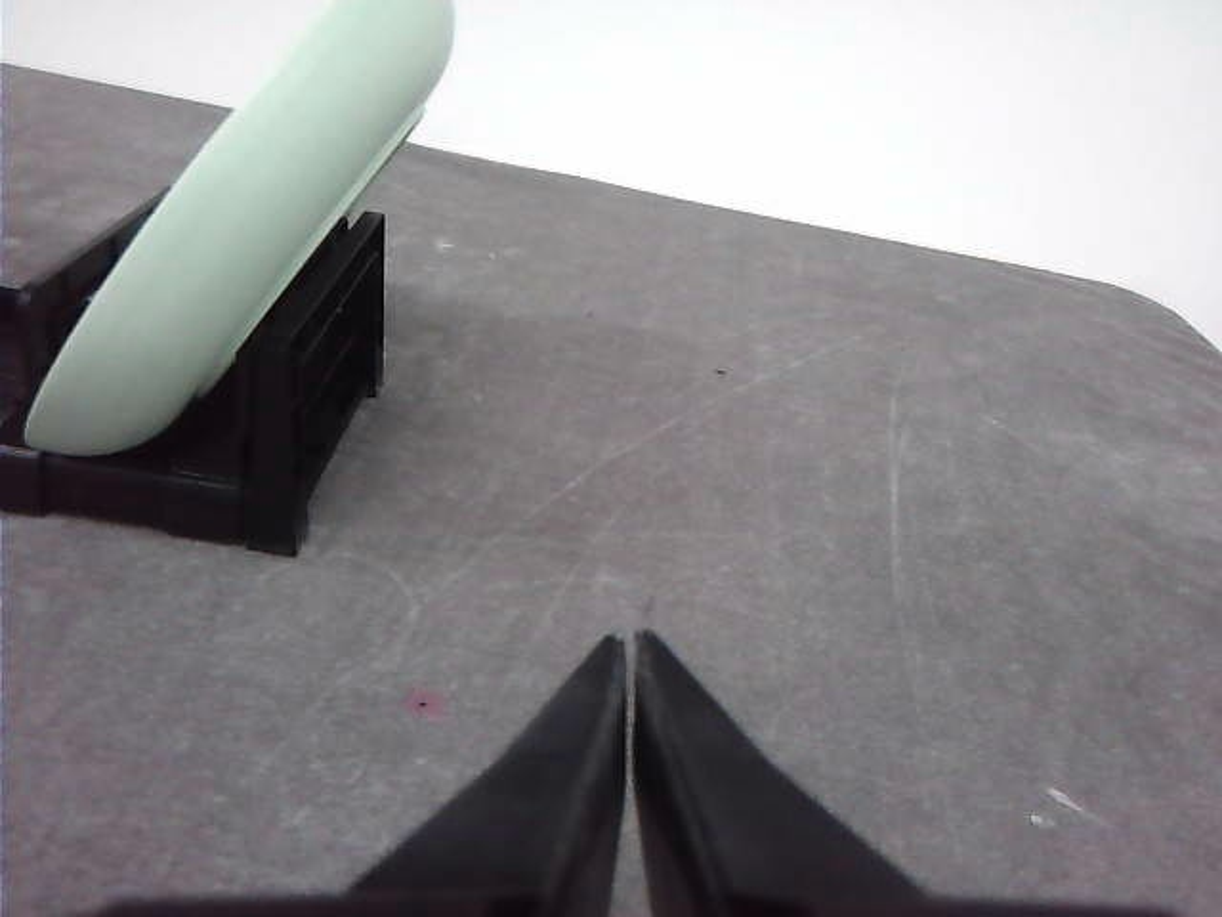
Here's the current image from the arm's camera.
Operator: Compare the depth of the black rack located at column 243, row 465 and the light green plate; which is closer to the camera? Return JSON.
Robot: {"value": "light green plate"}
